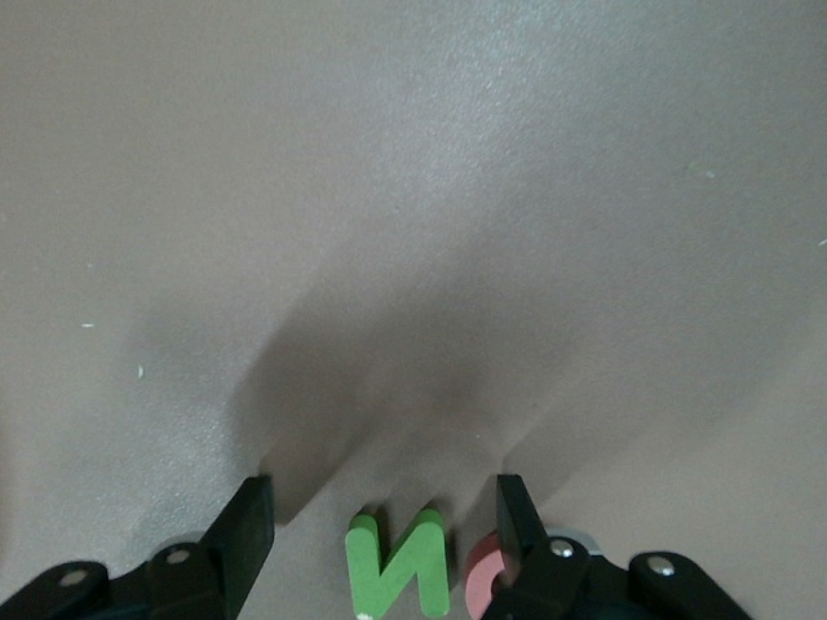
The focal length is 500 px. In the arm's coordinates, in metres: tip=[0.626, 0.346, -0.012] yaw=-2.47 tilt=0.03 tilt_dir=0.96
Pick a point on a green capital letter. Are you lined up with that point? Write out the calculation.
Green capital letter: at (418, 556)
Where the gripper would land: (383, 494)
Gap right in the picture ≈ 0.011 m
Gap up in the picture ≈ -0.012 m
Picture right, in the arm's axes = (cos(yaw), sin(yaw)) = (cos(-2.47), sin(-2.47)) = (-0.783, -0.622)
Picture up, in the arm's axes = (-sin(yaw), cos(yaw)) = (0.622, -0.783)
Move = gap right × picture right + gap up × picture up = 0.011 × (-0.783, -0.622) + (-0.012) × (0.622, -0.783) = (-0.016, 0.003) m
Target = tip + move = (0.626, 0.346) + (-0.016, 0.003) = (0.610, 0.349) m
Length of the move = √((-0.016)² + 0.003²) = 0.016 m
Lined up (within 0.02 m)? 0.016 < 0.02, so yes
